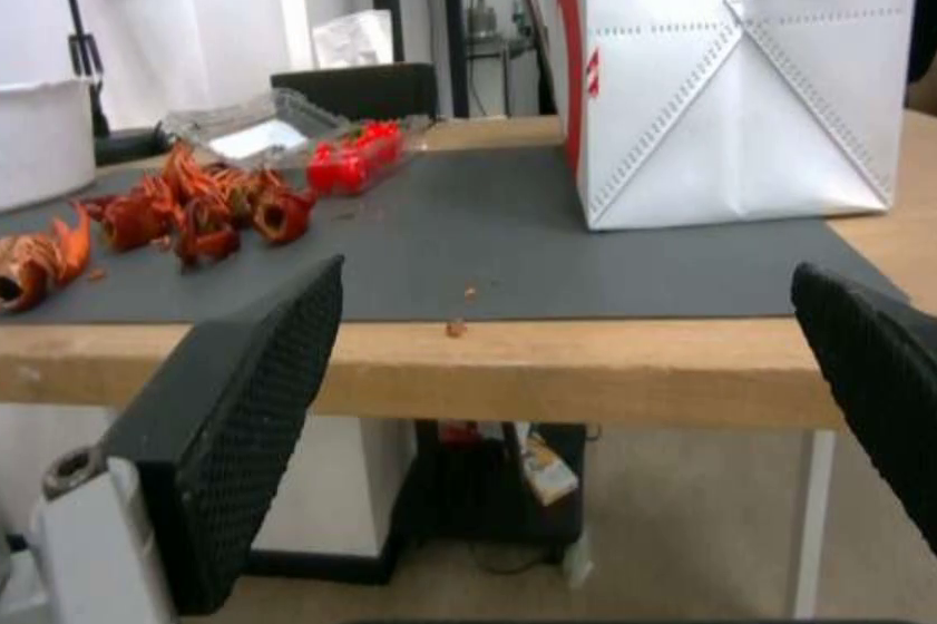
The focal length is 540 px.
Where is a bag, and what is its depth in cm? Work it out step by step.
Location: (741, 48)
Opposite edges: (581, 38), (909, 38)
Size in the image = 909 - 581 = 328 px
Real size ~ 18.9 cm
Distance from the camera = focal length * real size / size in the image = 540 * 18.9 / 328 = 31.1 cm
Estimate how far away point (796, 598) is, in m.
0.91
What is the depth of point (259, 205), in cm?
40.1
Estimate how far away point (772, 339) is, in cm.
22.2
